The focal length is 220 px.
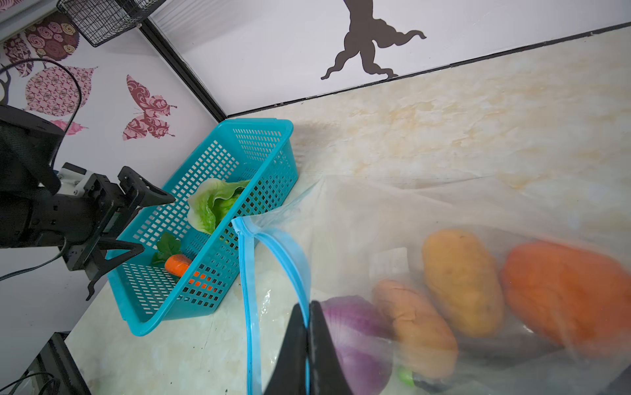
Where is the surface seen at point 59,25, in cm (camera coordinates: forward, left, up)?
(52.5, 58.8, 36.0)

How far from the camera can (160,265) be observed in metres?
0.439

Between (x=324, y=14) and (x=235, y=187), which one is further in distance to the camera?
(x=324, y=14)

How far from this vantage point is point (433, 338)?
180mm

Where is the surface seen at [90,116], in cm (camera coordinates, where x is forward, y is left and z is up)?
(57.5, 56.3, 17.2)

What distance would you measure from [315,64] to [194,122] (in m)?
0.488

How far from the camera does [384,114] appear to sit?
0.444 meters

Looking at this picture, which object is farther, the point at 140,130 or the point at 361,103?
the point at 140,130

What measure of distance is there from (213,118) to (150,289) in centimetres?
65.4

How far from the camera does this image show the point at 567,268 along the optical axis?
169mm

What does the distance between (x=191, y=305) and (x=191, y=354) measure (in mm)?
86

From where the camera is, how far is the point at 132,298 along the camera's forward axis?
309 millimetres

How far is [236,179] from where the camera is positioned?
54.8 cm

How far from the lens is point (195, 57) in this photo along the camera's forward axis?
71.1 centimetres

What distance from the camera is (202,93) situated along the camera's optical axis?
2.609 feet

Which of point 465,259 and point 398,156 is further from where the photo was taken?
point 398,156

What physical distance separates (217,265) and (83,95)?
0.597m

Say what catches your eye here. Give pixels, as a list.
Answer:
- light-blue zipper (249,291)
- zip-top bag (376,212)
